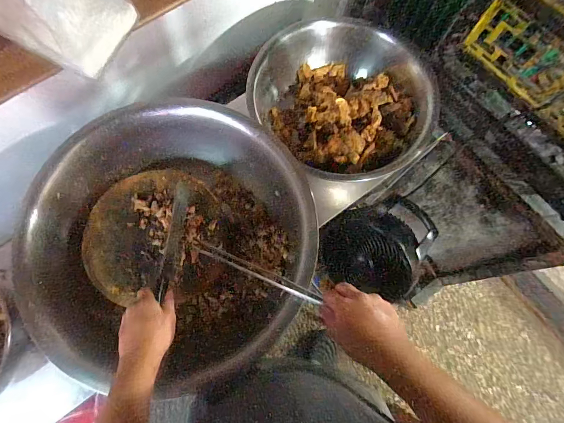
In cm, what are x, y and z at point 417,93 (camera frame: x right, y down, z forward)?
(30.3, -26.8, 81.1)

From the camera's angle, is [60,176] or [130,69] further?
[130,69]

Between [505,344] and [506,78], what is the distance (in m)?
1.216

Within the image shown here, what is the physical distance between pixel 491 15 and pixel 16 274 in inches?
38.51

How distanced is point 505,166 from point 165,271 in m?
0.795

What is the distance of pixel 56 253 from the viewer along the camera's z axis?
0.627 meters

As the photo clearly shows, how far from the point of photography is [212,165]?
2.623 feet

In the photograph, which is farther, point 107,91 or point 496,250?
point 496,250

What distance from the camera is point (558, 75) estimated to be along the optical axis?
2.122ft

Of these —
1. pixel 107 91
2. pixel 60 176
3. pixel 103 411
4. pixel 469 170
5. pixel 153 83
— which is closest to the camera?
pixel 103 411

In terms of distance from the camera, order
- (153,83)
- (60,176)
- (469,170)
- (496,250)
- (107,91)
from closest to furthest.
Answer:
(60,176) < (107,91) < (153,83) < (469,170) < (496,250)

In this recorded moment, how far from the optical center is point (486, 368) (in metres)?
1.466

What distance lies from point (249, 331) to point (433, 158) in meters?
0.699

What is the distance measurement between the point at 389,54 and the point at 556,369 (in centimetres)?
144.8

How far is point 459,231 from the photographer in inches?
44.07

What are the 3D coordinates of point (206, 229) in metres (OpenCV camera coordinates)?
(-0.157, 0.038, 0.682)

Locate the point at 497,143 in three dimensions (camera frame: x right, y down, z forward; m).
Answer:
(0.481, -0.153, 0.829)

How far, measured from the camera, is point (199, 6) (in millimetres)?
786

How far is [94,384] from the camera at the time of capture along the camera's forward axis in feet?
1.838

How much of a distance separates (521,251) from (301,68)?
2.468 feet

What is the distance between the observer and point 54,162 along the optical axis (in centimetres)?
62.0

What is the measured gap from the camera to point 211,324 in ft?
2.280

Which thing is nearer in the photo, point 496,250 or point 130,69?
point 130,69
